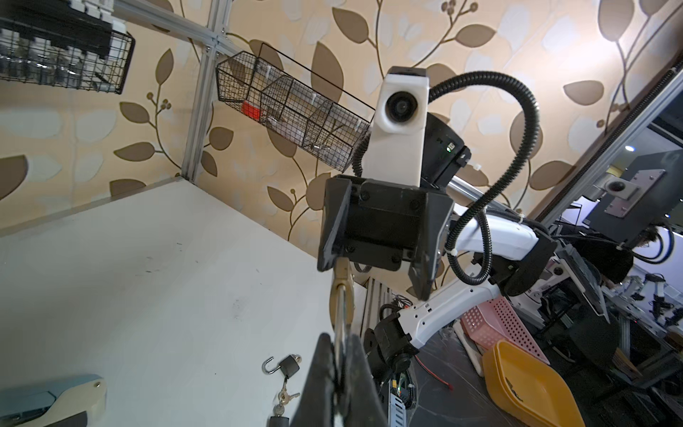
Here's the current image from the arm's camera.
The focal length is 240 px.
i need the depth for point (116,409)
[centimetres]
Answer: Approximately 33.0 centimetres
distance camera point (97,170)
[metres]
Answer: Approximately 0.565 metres
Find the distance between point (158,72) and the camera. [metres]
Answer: Approximately 0.588 metres
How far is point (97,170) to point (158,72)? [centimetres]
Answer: Approximately 26.5 centimetres
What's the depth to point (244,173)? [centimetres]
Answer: Approximately 82.2 centimetres
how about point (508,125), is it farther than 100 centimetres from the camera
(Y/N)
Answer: N
